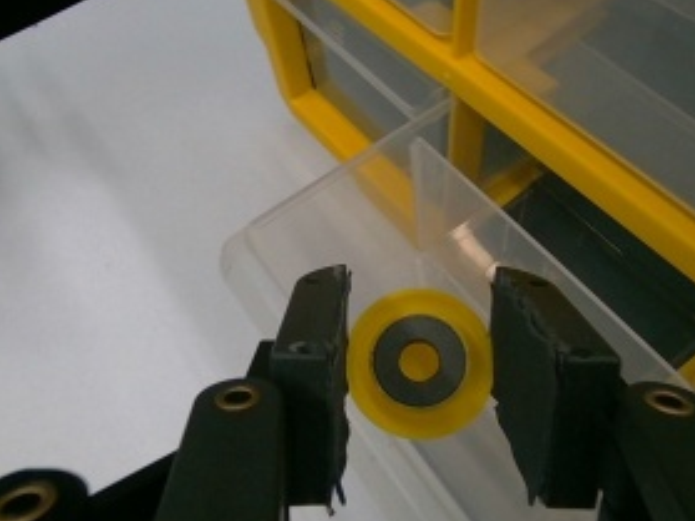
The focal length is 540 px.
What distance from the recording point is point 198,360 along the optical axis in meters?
0.264

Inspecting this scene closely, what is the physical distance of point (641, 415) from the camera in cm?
6.2

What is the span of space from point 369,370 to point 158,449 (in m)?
0.192

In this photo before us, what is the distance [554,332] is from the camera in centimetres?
7.2

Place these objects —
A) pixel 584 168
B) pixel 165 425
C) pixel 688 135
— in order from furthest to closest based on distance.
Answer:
pixel 165 425 > pixel 584 168 > pixel 688 135

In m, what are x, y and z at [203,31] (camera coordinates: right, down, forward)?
(-0.103, -0.164, 0.392)

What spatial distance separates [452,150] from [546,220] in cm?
8.4

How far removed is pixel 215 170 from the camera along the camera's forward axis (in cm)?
32.4

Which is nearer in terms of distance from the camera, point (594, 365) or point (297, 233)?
point (594, 365)

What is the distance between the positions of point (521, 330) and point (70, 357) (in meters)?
0.257

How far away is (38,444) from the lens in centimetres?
25.3

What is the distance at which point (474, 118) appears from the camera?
196mm

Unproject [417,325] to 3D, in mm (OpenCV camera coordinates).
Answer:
(12, 11, 91)

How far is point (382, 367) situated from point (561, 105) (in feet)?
0.337

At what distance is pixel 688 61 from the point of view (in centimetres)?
11.1

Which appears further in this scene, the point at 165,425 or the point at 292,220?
the point at 165,425

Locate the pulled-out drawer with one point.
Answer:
(362,262)

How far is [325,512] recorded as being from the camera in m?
0.222

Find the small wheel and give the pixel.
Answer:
(419, 365)
